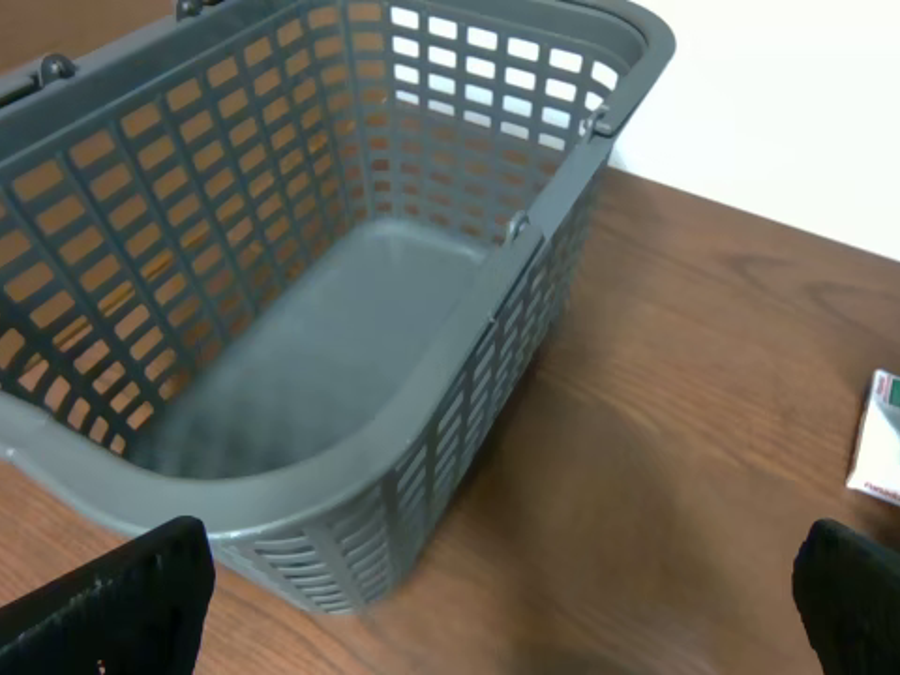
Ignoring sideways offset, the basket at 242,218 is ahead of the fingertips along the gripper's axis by 39.7 centimetres.
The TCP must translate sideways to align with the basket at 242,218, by 20.3 centimetres to the left.
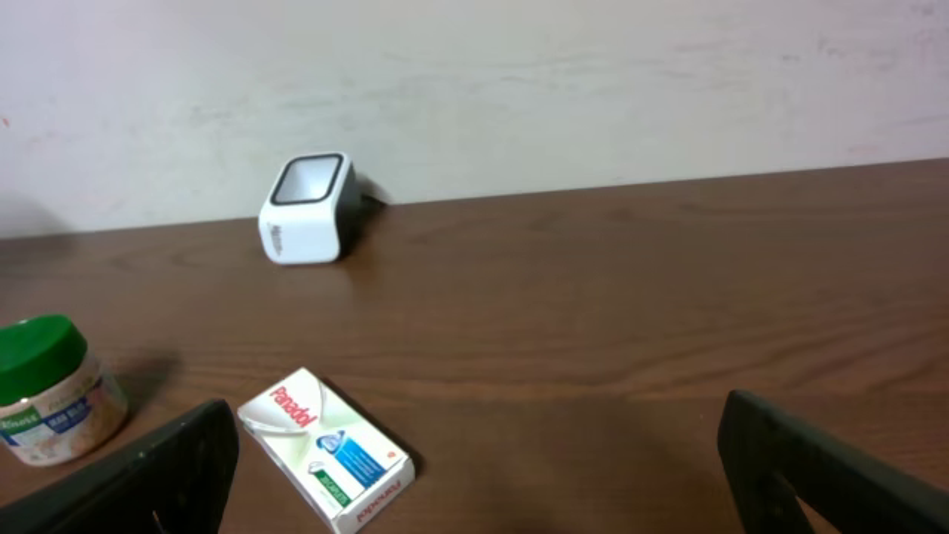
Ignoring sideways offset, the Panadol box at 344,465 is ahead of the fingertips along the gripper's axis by 12.1 centimetres.
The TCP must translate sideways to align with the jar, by 26.0 centimetres to the left.
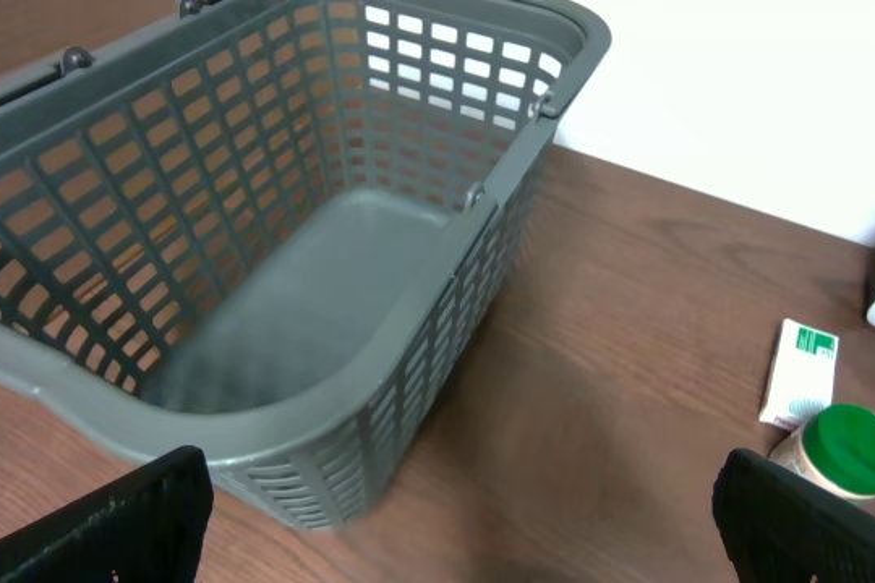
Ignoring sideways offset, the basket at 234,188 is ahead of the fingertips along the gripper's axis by 39.5 centimetres.
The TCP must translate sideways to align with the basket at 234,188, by 20.5 centimetres to the left.
